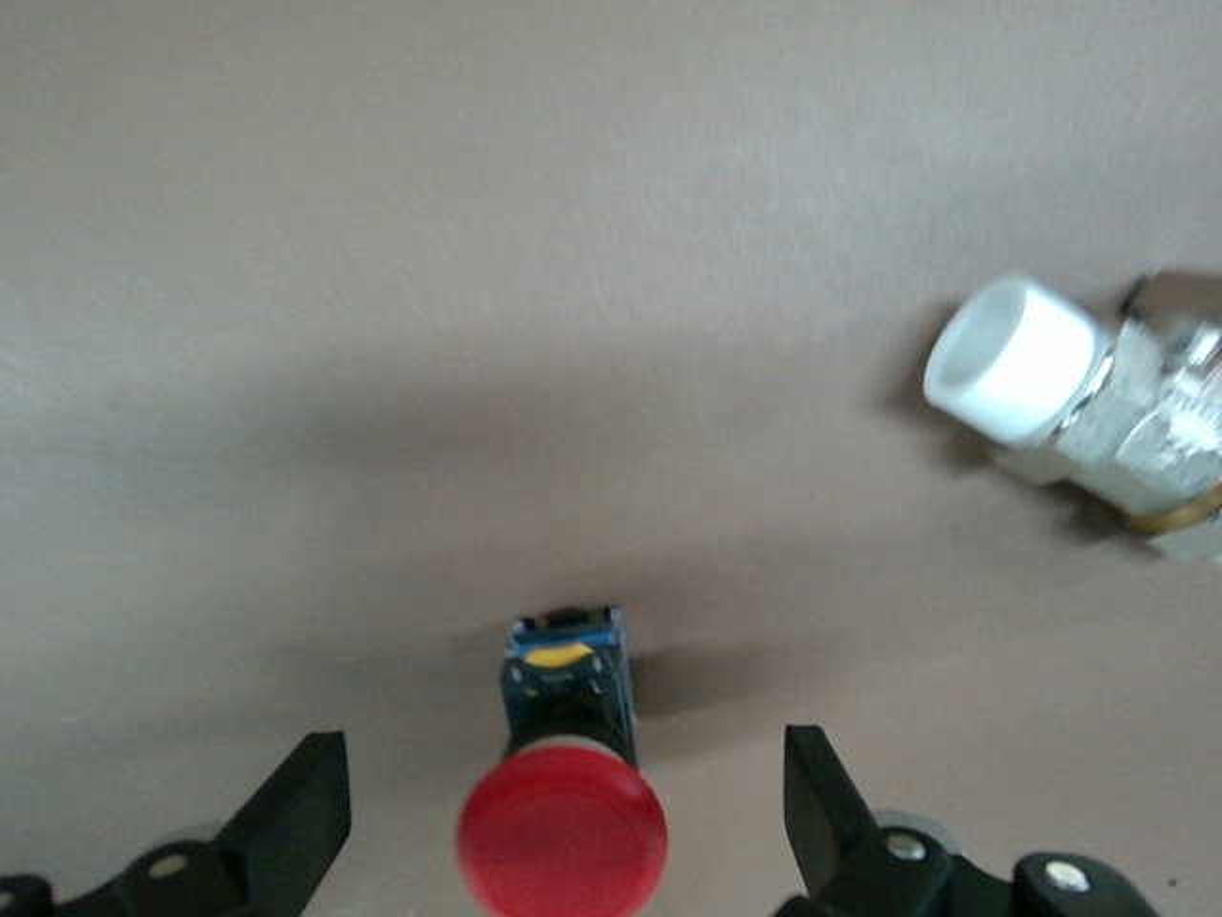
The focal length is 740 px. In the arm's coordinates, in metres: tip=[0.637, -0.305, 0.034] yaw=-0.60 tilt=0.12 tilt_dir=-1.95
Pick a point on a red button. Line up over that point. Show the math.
Red button: pixel (560, 841)
Going straight down, the gripper lands at: (570, 746)
Error right in the picture: about 0.000 m
Error up in the picture: about 0.002 m
Picture right, in the arm's axes = (cos(yaw), sin(yaw)) = (cos(-0.60), sin(-0.60)) = (0.825, -0.565)
Picture up, in the arm's axes = (-sin(yaw), cos(yaw)) = (0.565, 0.825)
Move = error right * picture right + error up * picture up = 0.000 * (0.825, -0.565) + 0.002 * (0.565, 0.825) = (0.001, 0.002) m
New position = tip + move = (0.637, -0.305) + (0.001, 0.002) = (0.638, -0.303) m
Length of the move = sqrt(0.001^2 + 0.002^2) = 0.002 m
Already lined up (within 0.02 m)? 0.002 < 0.02, so yes
